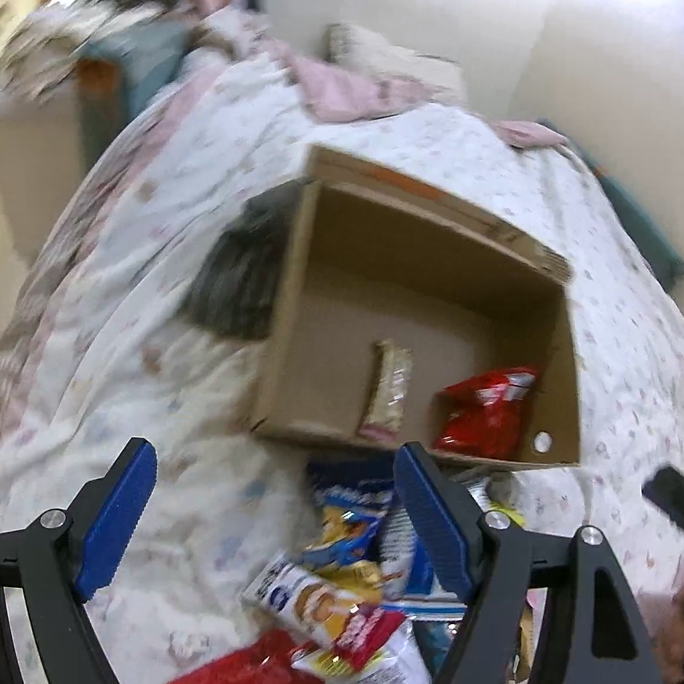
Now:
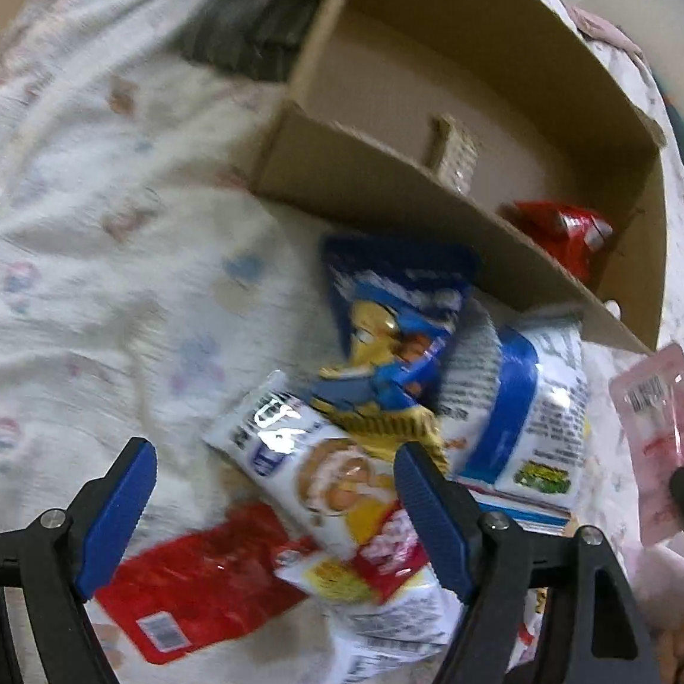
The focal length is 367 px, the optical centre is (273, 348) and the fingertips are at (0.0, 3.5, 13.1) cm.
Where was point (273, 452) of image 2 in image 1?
[281, 595]
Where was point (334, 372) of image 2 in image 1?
[312, 548]
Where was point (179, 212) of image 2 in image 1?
[208, 459]
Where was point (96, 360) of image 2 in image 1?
[165, 551]
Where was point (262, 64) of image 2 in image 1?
[247, 325]
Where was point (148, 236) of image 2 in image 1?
[190, 476]
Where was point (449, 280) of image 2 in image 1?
[384, 483]
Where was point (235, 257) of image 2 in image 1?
[248, 483]
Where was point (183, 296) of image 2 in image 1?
[217, 512]
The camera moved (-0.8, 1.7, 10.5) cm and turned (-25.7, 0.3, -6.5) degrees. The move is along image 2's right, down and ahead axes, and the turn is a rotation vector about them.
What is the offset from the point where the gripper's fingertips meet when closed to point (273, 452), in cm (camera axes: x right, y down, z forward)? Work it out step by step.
Match in image 1: (281, 595)
Lens distortion: too large to triangulate
Depth ≈ 12.9 cm
Right of the camera = (x − centre x) × depth / focal length = (273 − 273) × 12.9 / 367 = 0.0 cm
Down from the camera = (y − centre y) × depth / focal length = (452 − 348) × 12.9 / 367 = 3.7 cm
Offset = (right, down, depth) − fingertips = (0.0, 3.7, 12.9) − (0.0, 3.5, 13.1) = (0.0, 0.2, -0.2) cm
Between the fingers? yes
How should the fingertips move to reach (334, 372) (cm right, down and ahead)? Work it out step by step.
Match in image 1: (312, 548)
Lens distortion: significant, but it mostly cancels in the depth
Corrected for the turn = (312, 548) rotated by (25.7, -0.3, 6.5) degrees = (294, 369)
Shift in x = 294 − 334 = -40 px
Pixels from centre = 294 − 273 = 21 px
Depth = (focal length × move right − pixels from centre × move ahead) / shift = (367 × (-0.8) − 21 × 10.5) / (-40) = (-293.6 − 220.5) / (-40) = -514.1 / (-40) = 12.9 cm
Right of the camera = (x − centre x) × depth / focal length = (334 − 273) × 12.9 / 367 = 2.1 cm
Down from the camera = (y − centre y) × depth / focal length = (372 − 348) × 12.9 / 367 = 0.8 cm
Offset = (right, down, depth) − fingertips = (2.1, 0.8, 12.9) − (0.0, 3.5, 13.1) = (2.1, -2.7, -0.2) cm
Between the fingers? no
